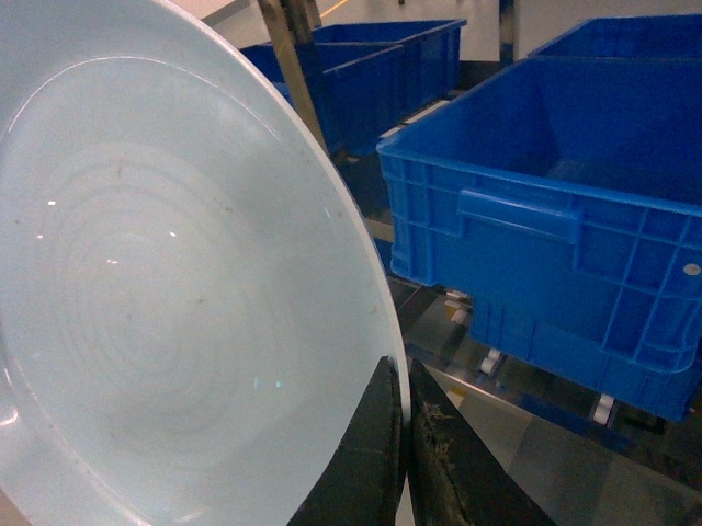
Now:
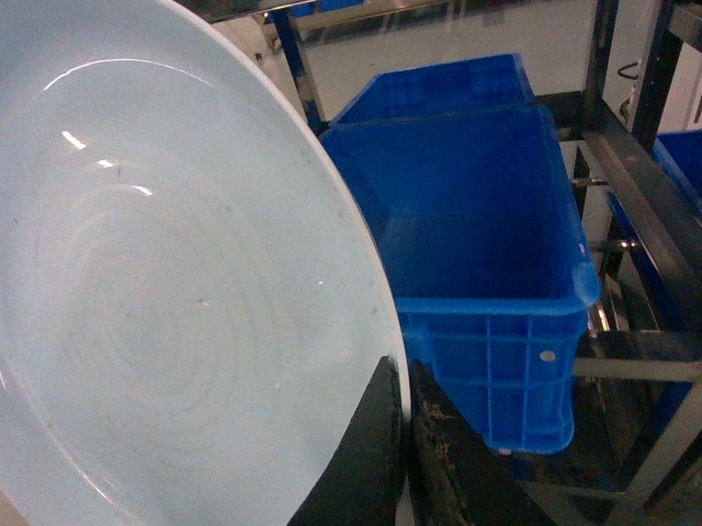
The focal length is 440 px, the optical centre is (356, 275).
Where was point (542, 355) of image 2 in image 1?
[687, 268]
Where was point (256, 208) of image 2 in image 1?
moved
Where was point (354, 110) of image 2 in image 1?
[555, 47]
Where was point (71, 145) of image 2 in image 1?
moved
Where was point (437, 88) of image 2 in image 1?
[654, 42]
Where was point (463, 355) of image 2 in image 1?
[607, 249]
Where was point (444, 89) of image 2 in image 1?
[663, 44]
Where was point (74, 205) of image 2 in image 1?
moved
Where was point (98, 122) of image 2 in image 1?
moved
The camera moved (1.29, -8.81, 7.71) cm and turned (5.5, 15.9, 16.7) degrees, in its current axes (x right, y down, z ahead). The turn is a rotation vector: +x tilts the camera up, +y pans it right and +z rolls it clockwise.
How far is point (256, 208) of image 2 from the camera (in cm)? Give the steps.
Same point in image 1: it moved, so can't triangulate
Estimated depth ≈ 10.4 cm
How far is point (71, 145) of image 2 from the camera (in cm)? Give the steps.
Same point in image 1: it moved, so can't triangulate
Estimated depth ≈ 12.3 cm
